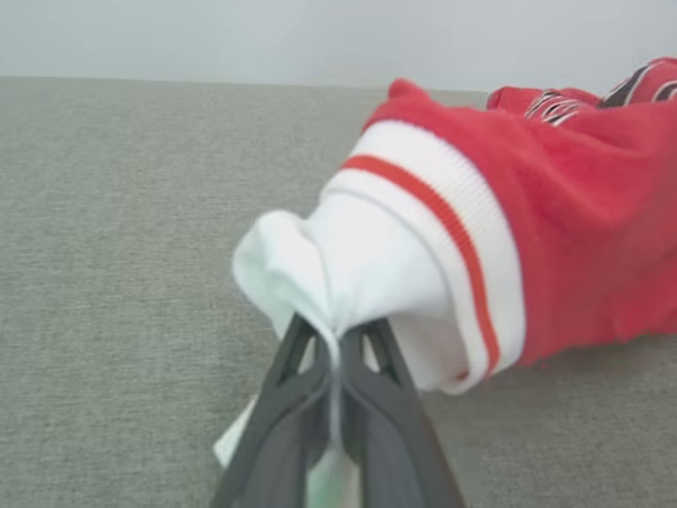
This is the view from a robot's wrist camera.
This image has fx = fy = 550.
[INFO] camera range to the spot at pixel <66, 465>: 14.4 centimetres
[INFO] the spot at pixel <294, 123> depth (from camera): 32.6 centimetres
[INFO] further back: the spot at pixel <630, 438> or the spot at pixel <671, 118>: the spot at pixel <630, 438>
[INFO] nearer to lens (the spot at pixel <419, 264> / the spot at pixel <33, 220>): the spot at pixel <419, 264>
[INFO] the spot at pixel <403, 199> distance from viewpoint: 9.1 centimetres
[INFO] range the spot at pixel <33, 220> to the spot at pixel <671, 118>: 22.7 centimetres
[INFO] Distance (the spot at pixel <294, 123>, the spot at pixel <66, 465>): 23.3 centimetres
